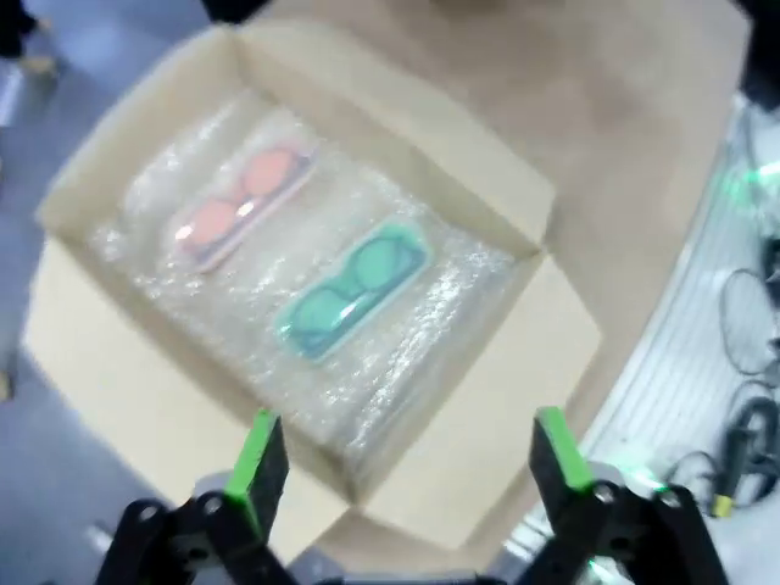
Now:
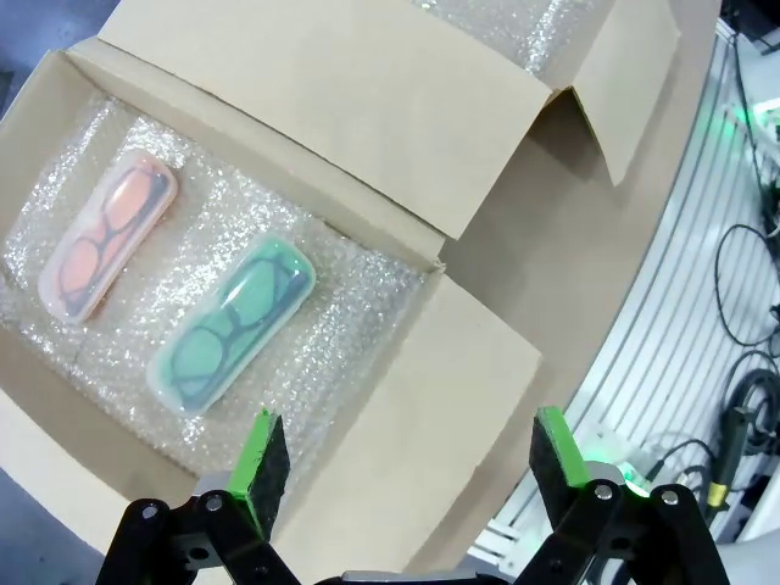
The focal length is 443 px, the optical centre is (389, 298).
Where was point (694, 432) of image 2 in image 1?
[702, 446]
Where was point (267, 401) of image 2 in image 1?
[374, 358]
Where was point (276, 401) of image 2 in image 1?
[381, 362]
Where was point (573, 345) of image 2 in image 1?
[617, 338]
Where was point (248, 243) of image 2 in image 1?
[373, 223]
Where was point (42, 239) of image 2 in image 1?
[168, 195]
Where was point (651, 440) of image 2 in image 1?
[665, 449]
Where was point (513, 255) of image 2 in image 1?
[575, 261]
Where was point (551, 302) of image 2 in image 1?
[601, 301]
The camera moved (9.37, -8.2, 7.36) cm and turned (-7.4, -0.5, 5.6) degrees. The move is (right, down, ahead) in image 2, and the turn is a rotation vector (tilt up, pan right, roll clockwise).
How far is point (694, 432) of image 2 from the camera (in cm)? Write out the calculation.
In image 1: (702, 446)
Lens distortion: too large to triangulate
Depth by eye ≈ 54.6 cm
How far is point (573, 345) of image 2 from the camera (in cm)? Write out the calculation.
In image 1: (617, 338)
Lens distortion: too large to triangulate
Depth by eye ≈ 37.8 cm
